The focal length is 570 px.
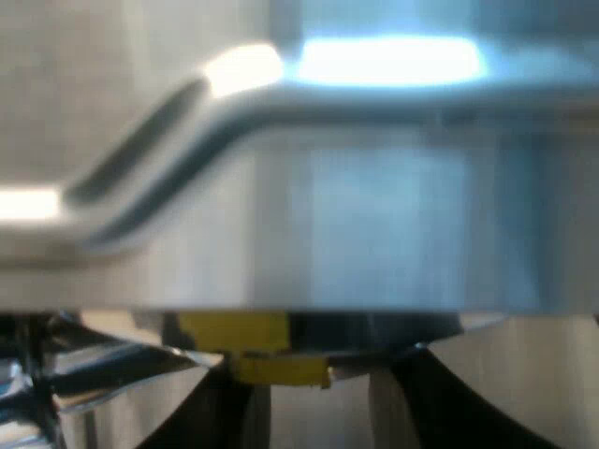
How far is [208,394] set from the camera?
83 millimetres

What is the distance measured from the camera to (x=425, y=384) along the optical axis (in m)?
0.082

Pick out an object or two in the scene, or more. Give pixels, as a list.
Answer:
- yellow label (251,348)
- machine (374,224)

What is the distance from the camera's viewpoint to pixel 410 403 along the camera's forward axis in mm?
79
